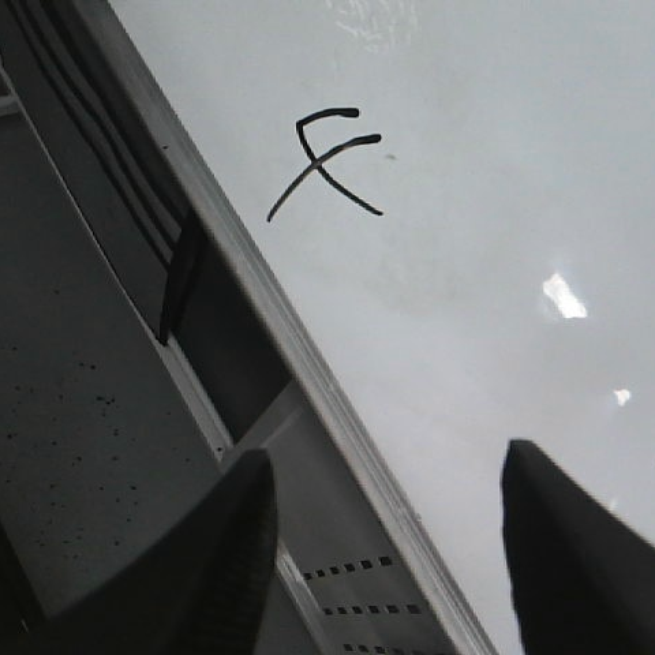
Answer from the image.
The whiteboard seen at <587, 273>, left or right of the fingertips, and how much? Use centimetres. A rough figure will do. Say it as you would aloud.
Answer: right by nine centimetres
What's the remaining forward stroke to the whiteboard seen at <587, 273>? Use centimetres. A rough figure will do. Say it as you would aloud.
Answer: nineteen centimetres
